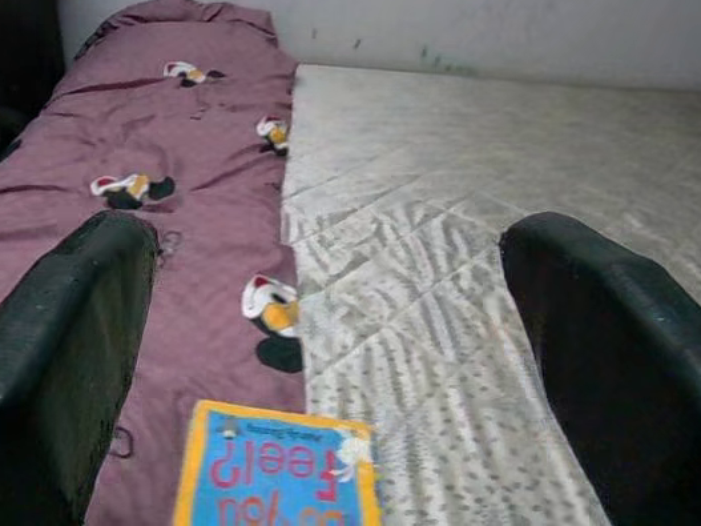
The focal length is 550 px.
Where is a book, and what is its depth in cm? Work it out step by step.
Pixel: (277, 472)
Opposite edges: (184, 463), (370, 463)
Apparent span = 370 - 184 = 186 px
Physical span ≈ 15.8 cm
Distance from the camera = focal length * physical span / apparent span = 550 * 15.8 / 186 = 46.7 cm
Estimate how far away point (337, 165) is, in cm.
97.5
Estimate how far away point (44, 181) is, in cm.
81.1
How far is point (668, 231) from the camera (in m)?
0.868
